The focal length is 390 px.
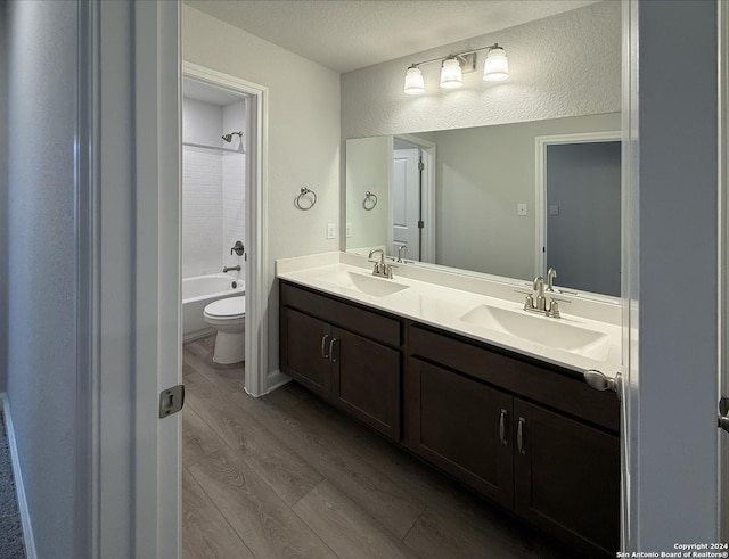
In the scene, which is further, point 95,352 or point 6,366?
point 6,366

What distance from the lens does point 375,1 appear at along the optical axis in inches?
73.5

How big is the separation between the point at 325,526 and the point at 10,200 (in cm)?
213

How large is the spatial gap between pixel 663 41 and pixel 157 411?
2.83 feet

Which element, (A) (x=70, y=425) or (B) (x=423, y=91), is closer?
(A) (x=70, y=425)

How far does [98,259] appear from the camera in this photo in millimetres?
600

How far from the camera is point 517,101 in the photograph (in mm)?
2033

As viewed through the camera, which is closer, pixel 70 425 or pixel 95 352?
pixel 95 352

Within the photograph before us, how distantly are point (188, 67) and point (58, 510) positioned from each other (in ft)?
6.65

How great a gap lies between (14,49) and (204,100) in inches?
94.3

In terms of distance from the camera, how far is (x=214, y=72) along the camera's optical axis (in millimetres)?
2150

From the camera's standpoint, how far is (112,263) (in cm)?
61

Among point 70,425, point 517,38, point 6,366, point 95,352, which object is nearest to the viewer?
point 95,352

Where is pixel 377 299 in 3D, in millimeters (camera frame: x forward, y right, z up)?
(2020, 69, -108)

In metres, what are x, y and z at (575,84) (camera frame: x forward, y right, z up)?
(1.84, 1.01, 0.93)

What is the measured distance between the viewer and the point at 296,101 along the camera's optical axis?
2.60 m

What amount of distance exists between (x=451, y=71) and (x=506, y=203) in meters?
0.80

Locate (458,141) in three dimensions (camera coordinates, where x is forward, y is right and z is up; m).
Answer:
(2.27, 0.55, 0.81)

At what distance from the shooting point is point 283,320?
263cm

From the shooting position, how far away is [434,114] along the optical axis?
2.35 metres

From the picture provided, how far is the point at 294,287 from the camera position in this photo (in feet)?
8.25

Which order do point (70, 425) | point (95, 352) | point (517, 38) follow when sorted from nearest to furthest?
point (95, 352), point (70, 425), point (517, 38)

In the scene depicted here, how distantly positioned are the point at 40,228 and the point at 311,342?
1.57m
